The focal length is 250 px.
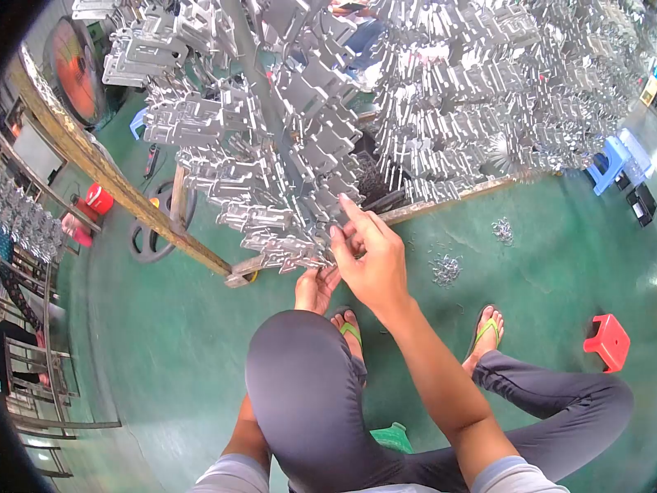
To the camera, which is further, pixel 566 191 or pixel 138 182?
pixel 138 182

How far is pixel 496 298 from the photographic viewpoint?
27.21 inches

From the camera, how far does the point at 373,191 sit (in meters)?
0.907

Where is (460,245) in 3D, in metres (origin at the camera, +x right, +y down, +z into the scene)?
(0.460, -0.002, 0.798)

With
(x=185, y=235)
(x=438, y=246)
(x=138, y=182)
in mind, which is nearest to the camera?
(x=185, y=235)

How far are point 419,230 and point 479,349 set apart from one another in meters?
0.451

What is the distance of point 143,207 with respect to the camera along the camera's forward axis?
371mm

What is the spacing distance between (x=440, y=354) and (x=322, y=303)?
281 mm

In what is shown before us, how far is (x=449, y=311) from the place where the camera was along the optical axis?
712 millimetres

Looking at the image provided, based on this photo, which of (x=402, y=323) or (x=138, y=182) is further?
(x=138, y=182)

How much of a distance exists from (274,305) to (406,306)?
0.598 meters

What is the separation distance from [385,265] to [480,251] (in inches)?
26.60

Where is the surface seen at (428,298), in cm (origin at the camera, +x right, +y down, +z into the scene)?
(31.2, 16.7, 74.1)

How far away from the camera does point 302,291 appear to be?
0.505 m

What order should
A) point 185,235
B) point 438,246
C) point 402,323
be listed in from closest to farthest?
point 402,323 → point 185,235 → point 438,246

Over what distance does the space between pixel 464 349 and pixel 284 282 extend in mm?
633

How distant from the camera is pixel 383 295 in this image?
0.294m

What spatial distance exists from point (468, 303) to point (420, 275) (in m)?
0.188

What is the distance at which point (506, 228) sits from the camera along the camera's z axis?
0.787 m

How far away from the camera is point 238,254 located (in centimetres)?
100.6

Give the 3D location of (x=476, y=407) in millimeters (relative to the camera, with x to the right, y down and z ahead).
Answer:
(203, 232, 259)

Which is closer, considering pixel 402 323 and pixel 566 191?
pixel 402 323

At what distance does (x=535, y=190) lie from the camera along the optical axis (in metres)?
0.829
